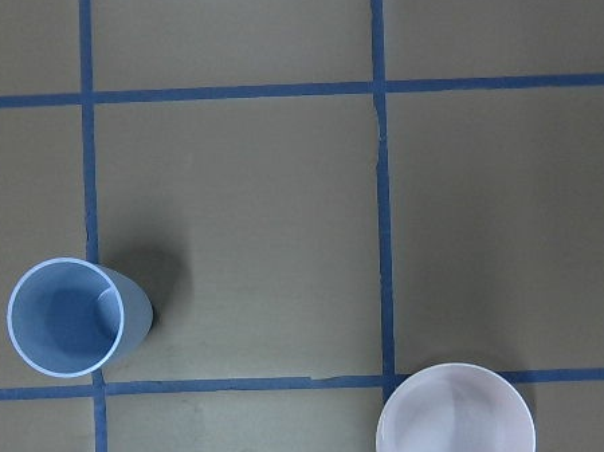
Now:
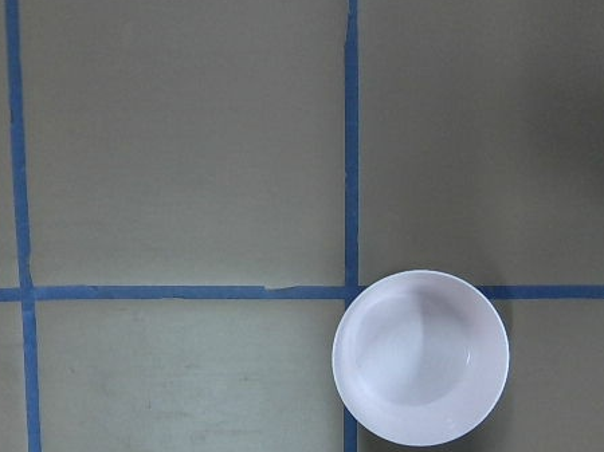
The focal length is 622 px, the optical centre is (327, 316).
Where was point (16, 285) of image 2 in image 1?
[89, 381]
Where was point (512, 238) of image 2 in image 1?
[531, 328]
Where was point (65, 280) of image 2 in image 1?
[132, 377]
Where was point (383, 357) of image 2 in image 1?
[419, 439]
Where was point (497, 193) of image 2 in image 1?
[516, 289]
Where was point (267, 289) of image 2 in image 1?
[313, 379]
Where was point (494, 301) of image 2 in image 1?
[518, 385]
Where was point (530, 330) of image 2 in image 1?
[553, 410]
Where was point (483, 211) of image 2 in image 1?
[504, 305]
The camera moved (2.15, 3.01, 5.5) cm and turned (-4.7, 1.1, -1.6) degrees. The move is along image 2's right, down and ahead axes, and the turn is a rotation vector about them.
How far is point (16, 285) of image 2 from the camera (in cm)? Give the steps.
Same point in image 1: (89, 381)
Lens distortion: small
Corrected for the turn = (89, 381) rotated by (4.7, -1.1, 1.6) degrees = (75, 323)
Parallax in x = 75 - 16 = 59 px
Pixels from centre = 75 - 327 = -252 px
Depth = (focal length × move right - pixels from centre × move ahead) / parallax = (622 × 2.15 - (-252) × 5.5) / 59 = (1337.3 - (-1386)) / 59 = 2723.3 / 59 = 46.2 cm
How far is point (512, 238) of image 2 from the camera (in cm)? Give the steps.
Same point in image 1: (531, 328)
Lens distortion: small
Corrected for the turn = (531, 328) rotated by (4.7, -1.1, 1.6) degrees = (518, 283)
Parallax in y = 283 - 238 = 45 px
Pixels from centre = 283 - 316 = -33 px
Depth = (focal length × move down - pixels from centre × move ahead) / parallax = (622 × 3.01 - (-33) × 5.5) / 45 = (1872.22 - (-181.5)) / 45 = 2053.72 / 45 = 45.6 cm
